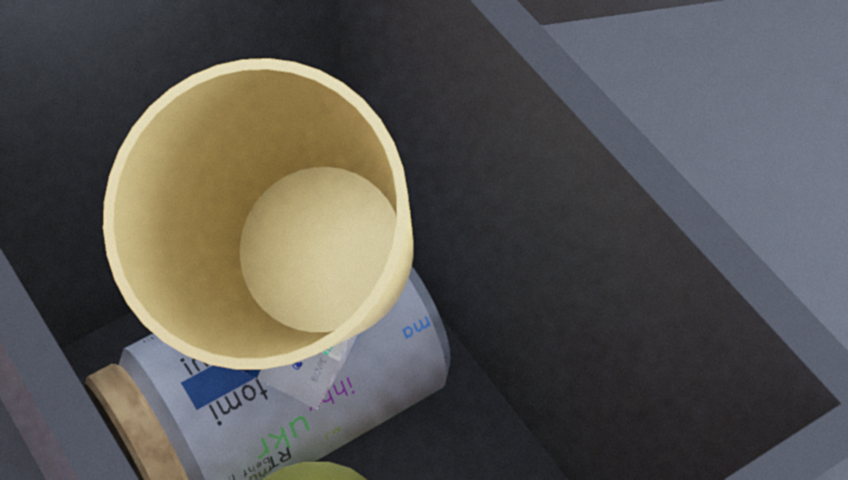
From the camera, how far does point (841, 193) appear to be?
72.7 centimetres

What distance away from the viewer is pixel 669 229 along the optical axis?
1.479 feet

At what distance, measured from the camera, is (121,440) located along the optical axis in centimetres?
56.8

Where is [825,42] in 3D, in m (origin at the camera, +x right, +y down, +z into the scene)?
(0.212, -0.104, 0.783)

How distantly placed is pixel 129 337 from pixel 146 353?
3.83 inches

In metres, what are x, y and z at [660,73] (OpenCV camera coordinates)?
(0.123, -0.087, 0.770)

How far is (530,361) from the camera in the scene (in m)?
0.61

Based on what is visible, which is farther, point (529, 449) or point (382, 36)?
point (529, 449)

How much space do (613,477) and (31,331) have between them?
25.8 centimetres

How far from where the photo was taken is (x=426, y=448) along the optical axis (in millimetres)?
643

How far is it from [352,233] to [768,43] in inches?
14.07

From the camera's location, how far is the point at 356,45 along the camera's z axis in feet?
2.01

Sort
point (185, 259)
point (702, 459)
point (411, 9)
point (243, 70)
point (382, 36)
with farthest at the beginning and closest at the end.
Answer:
1. point (382, 36)
2. point (411, 9)
3. point (702, 459)
4. point (185, 259)
5. point (243, 70)

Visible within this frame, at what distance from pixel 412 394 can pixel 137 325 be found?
0.479ft

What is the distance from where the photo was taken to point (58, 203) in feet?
1.96

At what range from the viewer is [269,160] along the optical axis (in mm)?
499

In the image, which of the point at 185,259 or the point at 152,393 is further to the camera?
the point at 152,393

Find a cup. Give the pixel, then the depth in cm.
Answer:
[258,215], 51.5 cm
